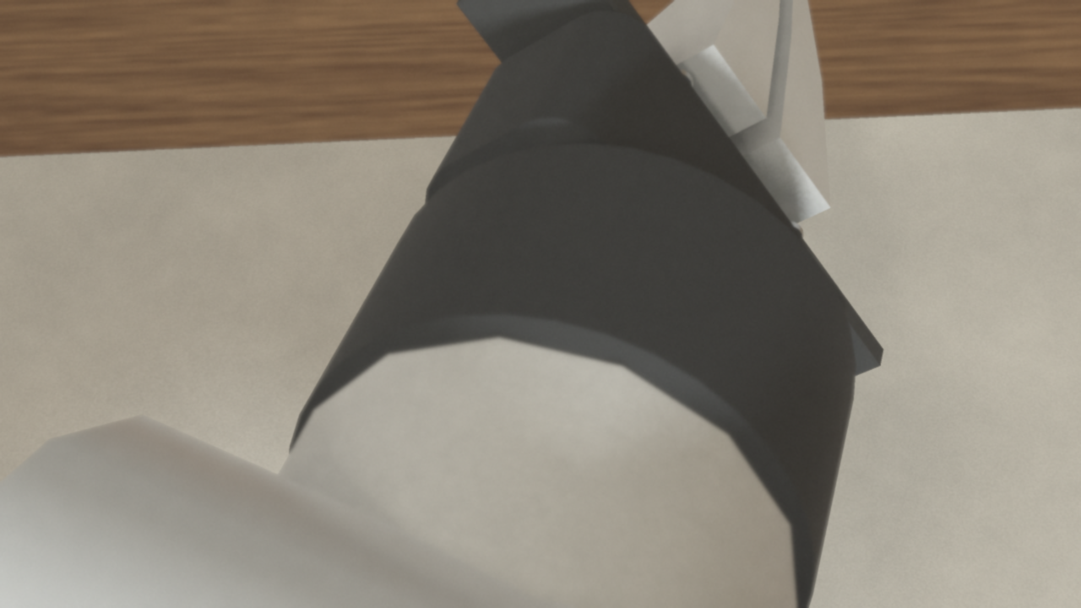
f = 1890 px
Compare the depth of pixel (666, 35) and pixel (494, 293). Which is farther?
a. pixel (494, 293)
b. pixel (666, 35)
b.
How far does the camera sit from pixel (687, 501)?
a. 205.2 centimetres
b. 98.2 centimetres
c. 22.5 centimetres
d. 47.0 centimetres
c.
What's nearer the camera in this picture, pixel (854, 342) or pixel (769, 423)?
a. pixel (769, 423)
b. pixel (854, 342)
a.
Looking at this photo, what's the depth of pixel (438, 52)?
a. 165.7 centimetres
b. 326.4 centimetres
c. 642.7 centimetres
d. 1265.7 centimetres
a.
